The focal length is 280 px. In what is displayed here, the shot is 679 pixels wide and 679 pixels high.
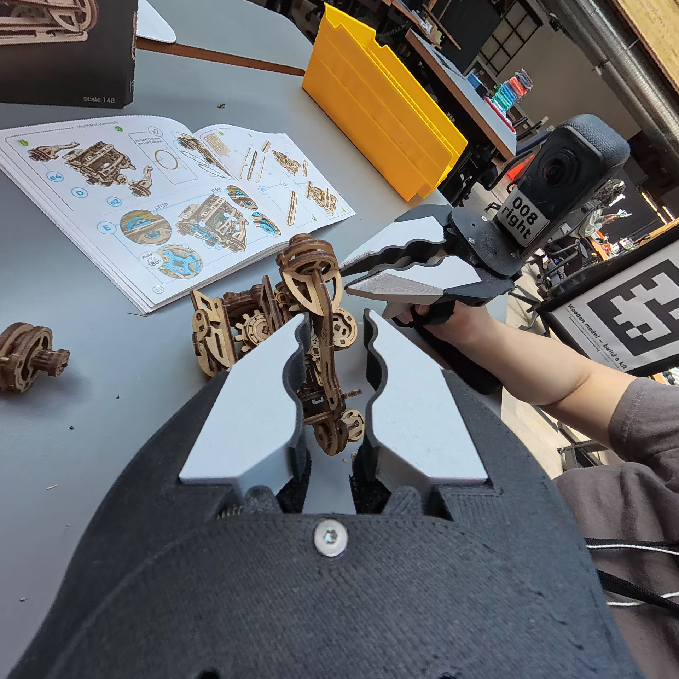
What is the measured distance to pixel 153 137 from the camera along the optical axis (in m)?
0.227

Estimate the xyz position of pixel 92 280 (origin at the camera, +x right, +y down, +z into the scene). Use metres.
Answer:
(-0.148, -0.036, 0.171)

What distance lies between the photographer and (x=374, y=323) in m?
0.120

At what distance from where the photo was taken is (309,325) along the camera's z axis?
133mm

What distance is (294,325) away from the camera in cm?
11.9

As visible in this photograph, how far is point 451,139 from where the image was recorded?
0.594m

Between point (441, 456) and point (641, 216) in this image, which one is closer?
point (441, 456)

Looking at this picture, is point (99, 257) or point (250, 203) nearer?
point (99, 257)

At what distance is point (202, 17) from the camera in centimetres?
39.9

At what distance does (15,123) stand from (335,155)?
1.181ft

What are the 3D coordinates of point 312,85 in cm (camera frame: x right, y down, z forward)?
(-4.6, -42.4, 47.5)

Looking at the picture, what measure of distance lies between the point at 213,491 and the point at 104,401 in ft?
0.425

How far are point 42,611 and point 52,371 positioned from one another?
0.094 m

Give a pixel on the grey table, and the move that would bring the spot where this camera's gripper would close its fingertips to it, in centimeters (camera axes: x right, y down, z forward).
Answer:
[92,386], offset (-12.8, 3.9, -0.4)

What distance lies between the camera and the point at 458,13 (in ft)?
16.170

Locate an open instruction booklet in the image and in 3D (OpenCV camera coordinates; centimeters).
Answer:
[154, 205], at (-13.5, -9.7, 20.8)

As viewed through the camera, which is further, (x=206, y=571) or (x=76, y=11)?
(x=76, y=11)

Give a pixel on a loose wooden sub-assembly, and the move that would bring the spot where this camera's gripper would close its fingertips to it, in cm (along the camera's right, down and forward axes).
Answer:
[25, 354], offset (-13.2, 2.1, -3.2)

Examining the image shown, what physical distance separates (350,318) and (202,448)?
0.362 feet

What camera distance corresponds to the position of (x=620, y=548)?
0.256 m
